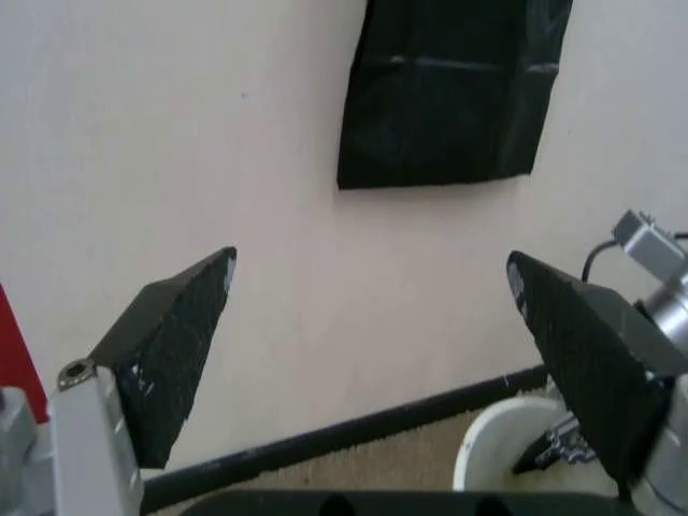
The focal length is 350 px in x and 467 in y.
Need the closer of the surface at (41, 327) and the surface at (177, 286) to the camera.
It's the surface at (177, 286).
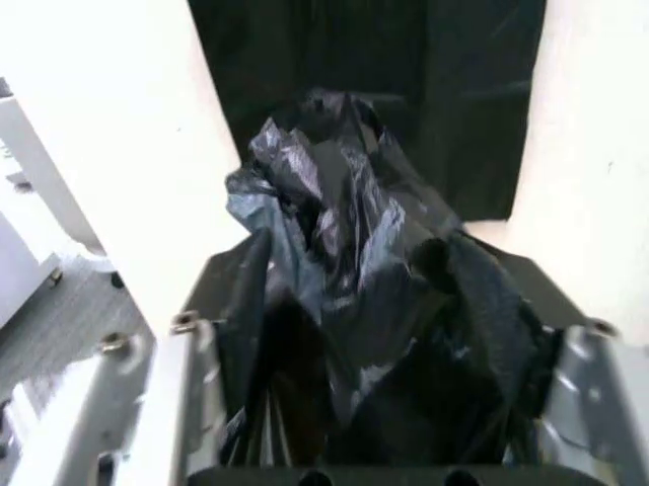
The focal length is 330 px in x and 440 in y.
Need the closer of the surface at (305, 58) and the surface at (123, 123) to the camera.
It's the surface at (305, 58).
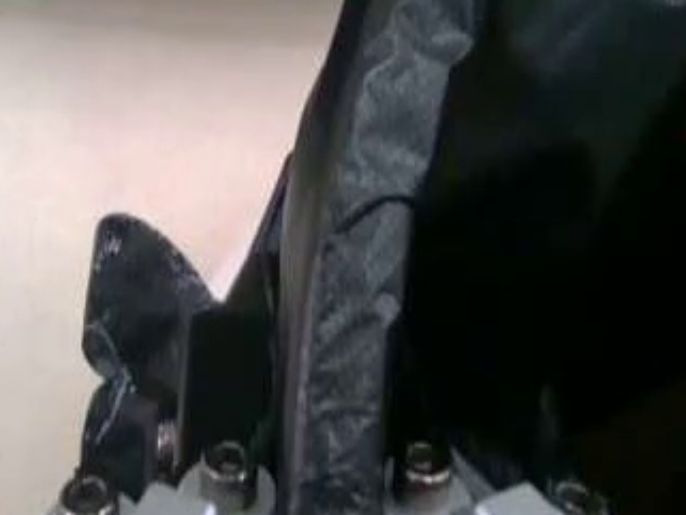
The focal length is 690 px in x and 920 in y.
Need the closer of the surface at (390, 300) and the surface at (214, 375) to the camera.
It's the surface at (390, 300).
